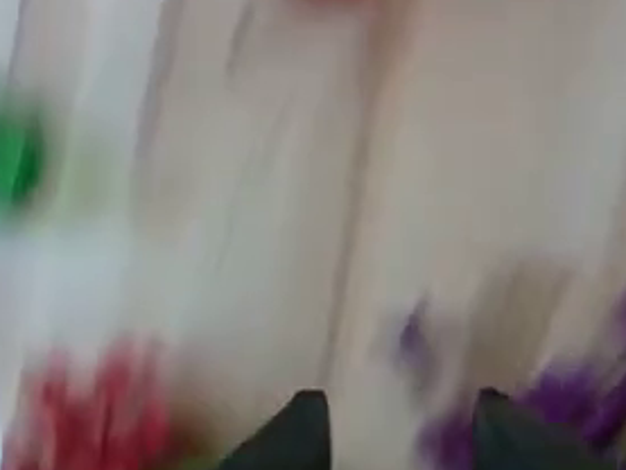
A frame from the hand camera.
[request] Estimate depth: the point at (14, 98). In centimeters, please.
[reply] 40.2 cm
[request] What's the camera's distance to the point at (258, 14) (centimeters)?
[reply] 34.2 cm
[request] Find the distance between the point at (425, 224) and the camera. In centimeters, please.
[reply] 28.9 cm
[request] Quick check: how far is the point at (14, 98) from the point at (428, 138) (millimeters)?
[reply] 234 mm
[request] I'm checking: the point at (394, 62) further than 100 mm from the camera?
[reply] yes
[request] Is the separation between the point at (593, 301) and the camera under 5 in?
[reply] no
